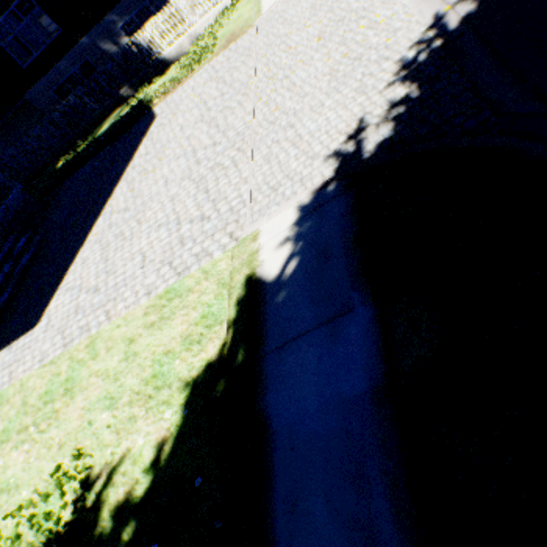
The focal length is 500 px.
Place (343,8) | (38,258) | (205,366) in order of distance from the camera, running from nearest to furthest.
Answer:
(205,366) → (343,8) → (38,258)

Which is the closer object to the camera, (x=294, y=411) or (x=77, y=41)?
(x=294, y=411)

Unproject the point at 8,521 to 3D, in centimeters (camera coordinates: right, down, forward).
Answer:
(-309, 288, 584)

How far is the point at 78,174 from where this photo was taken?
16489 millimetres

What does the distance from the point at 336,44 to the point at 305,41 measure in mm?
1540

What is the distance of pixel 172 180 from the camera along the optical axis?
9.92 meters

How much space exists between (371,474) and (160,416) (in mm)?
2721

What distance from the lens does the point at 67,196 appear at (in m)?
15.4

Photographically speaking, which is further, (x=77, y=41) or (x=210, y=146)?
(x=77, y=41)

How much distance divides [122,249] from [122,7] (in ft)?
59.9

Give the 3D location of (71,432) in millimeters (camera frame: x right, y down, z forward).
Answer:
(-2525, 1970, 6231)

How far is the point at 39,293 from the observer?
10759 millimetres

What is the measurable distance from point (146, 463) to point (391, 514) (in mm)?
2773

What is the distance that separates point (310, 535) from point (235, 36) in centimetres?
1452

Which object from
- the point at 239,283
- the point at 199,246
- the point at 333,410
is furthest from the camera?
the point at 199,246

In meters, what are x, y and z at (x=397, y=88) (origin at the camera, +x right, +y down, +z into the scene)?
(1.59, -2.38, 6.40)

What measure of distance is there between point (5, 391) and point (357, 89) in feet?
24.5

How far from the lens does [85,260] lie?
10.2m

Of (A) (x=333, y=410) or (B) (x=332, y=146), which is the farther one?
(B) (x=332, y=146)

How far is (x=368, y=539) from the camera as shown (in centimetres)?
301

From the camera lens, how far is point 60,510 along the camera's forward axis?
5282 millimetres

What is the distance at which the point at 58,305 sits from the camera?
31.1 ft

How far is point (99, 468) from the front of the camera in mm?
5377
